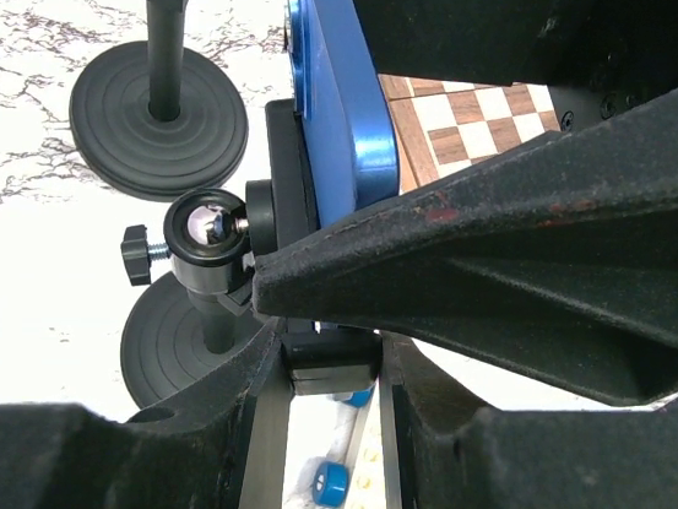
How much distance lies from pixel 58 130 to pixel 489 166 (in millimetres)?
323

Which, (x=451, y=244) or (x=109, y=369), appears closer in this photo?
(x=451, y=244)

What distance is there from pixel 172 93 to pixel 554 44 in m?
0.232

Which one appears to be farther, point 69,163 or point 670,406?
point 670,406

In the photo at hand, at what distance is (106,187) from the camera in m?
0.313

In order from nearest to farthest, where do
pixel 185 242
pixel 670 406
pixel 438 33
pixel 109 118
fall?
pixel 438 33
pixel 185 242
pixel 109 118
pixel 670 406

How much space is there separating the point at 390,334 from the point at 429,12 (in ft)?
0.270

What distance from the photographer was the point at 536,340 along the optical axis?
9.1 centimetres

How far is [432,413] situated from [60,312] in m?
0.280

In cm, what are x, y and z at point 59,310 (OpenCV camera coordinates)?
(-16.5, 3.3, 28.8)

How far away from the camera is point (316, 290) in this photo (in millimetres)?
82

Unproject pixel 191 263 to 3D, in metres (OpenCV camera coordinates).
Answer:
(-0.050, 0.003, 0.166)

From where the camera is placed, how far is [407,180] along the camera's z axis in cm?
36.9

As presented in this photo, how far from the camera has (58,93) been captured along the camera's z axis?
317 millimetres

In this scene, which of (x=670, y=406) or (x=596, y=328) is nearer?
(x=596, y=328)

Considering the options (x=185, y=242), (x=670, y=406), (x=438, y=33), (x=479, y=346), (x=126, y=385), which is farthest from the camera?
(x=670, y=406)

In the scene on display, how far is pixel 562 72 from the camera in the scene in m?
0.134

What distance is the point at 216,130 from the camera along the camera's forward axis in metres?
0.331

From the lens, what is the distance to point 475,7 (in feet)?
0.397

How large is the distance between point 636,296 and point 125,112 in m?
0.314

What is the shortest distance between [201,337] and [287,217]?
19.2 cm

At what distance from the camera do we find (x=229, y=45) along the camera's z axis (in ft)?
1.205

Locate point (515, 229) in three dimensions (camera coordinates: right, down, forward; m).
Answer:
(0.023, -0.003, 0.063)
